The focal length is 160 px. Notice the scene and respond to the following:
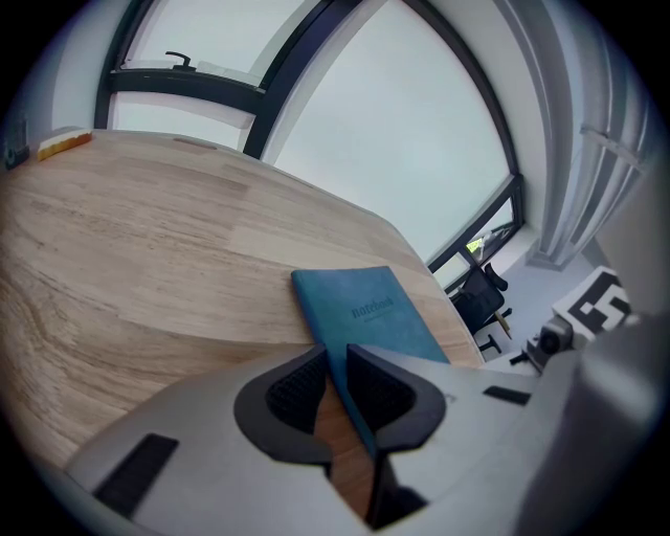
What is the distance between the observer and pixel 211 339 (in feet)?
0.248

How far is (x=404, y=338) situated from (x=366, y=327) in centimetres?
5.1

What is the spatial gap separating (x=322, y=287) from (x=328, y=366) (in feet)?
0.221

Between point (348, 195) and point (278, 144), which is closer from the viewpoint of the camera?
point (278, 144)

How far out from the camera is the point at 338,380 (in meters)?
0.101

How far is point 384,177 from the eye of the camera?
31.21 inches

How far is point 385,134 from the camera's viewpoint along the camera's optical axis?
2.039ft

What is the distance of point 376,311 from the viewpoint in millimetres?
157

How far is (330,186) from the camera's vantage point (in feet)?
2.582

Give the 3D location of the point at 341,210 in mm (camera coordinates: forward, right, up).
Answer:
(364, 18, 136)

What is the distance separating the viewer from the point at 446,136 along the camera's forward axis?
633 mm

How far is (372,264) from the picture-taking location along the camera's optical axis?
25.2cm

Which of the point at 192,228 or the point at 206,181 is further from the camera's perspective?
the point at 206,181

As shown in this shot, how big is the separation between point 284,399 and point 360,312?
0.328 ft

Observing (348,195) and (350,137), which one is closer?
(350,137)

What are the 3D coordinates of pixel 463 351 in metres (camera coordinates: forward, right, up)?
(0.224, 0.239, -0.155)

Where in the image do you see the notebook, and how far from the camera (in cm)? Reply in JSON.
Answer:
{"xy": [366, 313], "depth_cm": 14.9}

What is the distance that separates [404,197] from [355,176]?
1.188 ft
